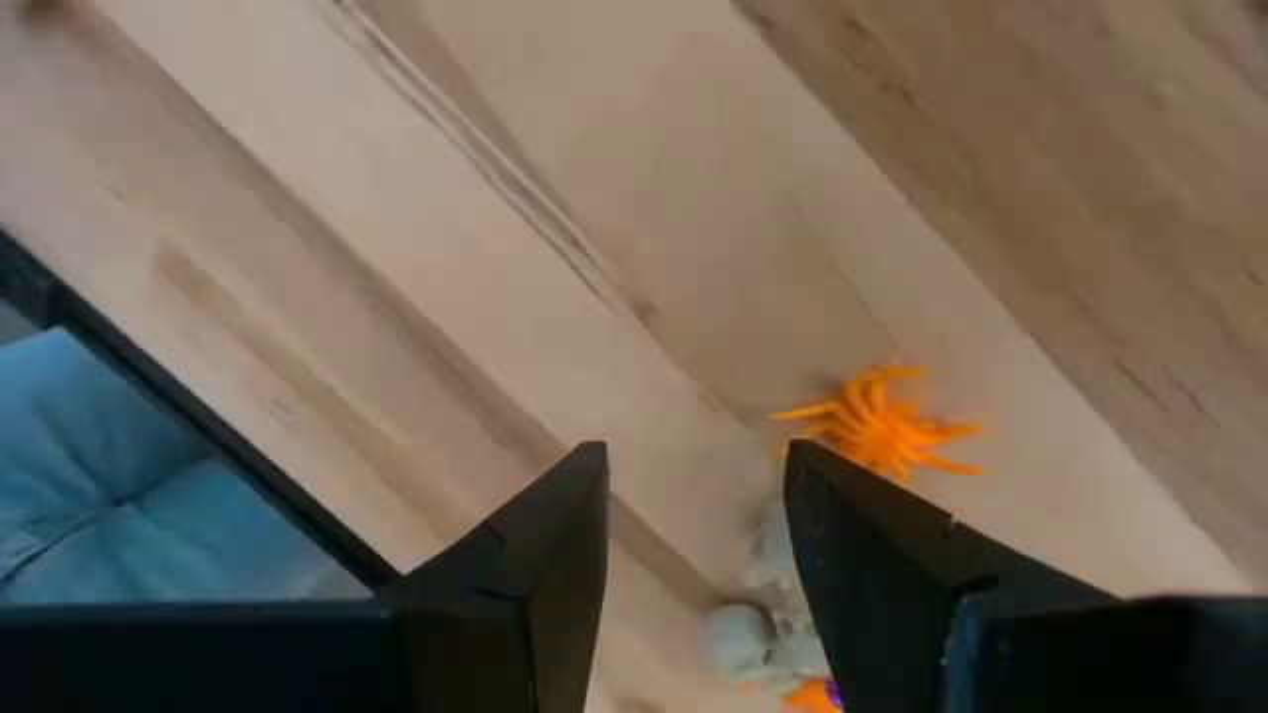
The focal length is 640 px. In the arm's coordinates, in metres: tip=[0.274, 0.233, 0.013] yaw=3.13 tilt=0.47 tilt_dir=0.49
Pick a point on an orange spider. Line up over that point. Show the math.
Orange spider: at (884, 420)
Spot straight below the gripper: (738, 407)
Error right in the image ≈ 0.026 m
Error up in the image ≈ 0.004 m
Image right, in the arm's axes = (cos(yaw), sin(yaw)) = (cos(3.13), sin(3.13)) = (-1.000, 0.012)
Image up, in the arm's axes = (-sin(yaw), cos(yaw)) = (-0.012, -1.000)
Move = error right × image right + error up × image up = 0.026 × (-1.000, 0.012) + 0.004 × (-0.012, -1.000) = (-0.026, -0.004) m
New position = tip + move = (0.274, 0.233) + (-0.026, -0.004) = (0.248, 0.229) m
Length of the move = √((-0.026)² + (-0.004)²) = 0.026 m
Lined up already (within 0.02 m)? 0.026 ≥ 0.02, so no
